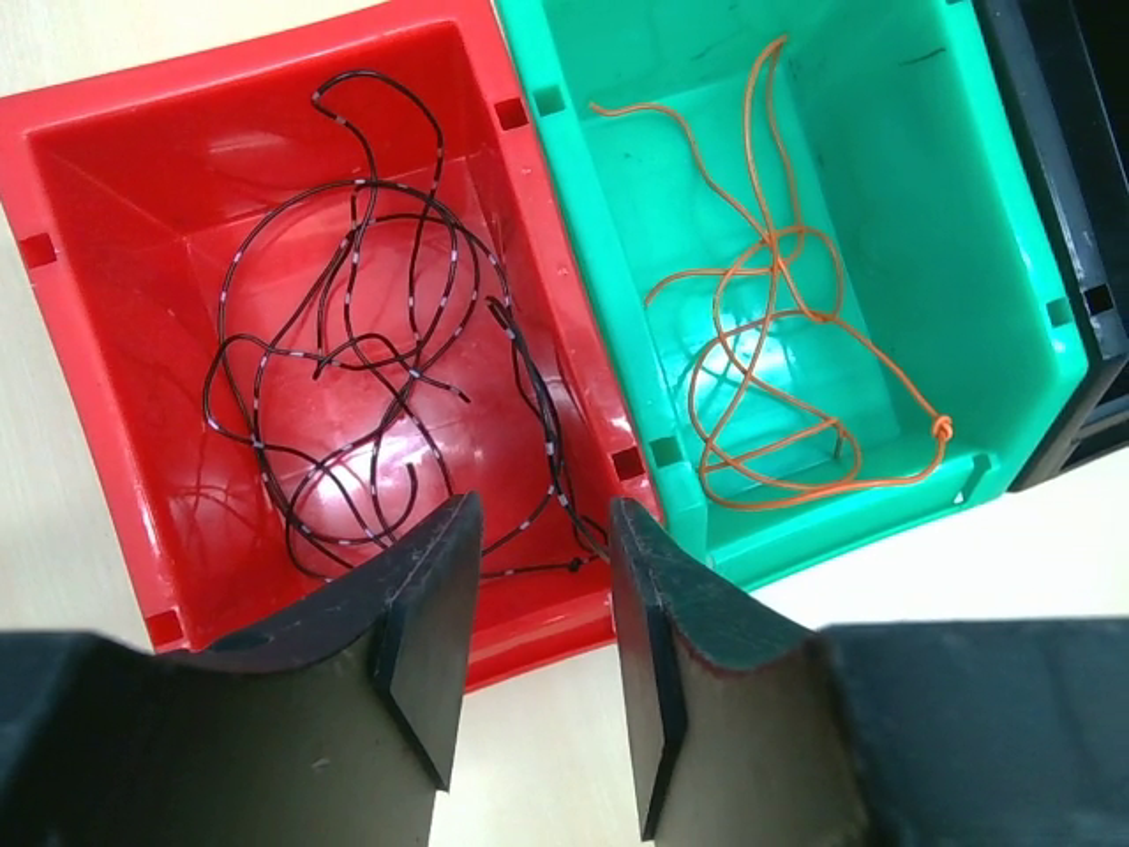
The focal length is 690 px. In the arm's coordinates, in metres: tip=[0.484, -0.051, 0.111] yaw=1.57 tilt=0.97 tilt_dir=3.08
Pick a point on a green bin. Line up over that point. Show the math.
Green bin: pixel (891, 119)
Going straight down, the gripper lands at: (529, 500)
Error right in the picture ≈ 0.106 m
Error up in the picture ≈ 0.112 m
Picture right, in the arm's axes = (cos(yaw), sin(yaw)) = (cos(1.57), sin(1.57)) = (0.001, 1.000)
Picture up, in the arm's axes = (-sin(yaw), cos(yaw)) = (-1.000, 0.001)
Move = error right × picture right + error up × picture up = 0.106 × (0.001, 1.000) + 0.112 × (-1.000, 0.001) = (-0.112, 0.106) m
New position = tip + move = (0.484, -0.051) + (-0.112, 0.106) = (0.372, 0.055) m
Length of the move = √((-0.112)² + 0.106²) = 0.154 m
Lined up before moving (within 0.02 m)? 0.154 ≥ 0.02, so no
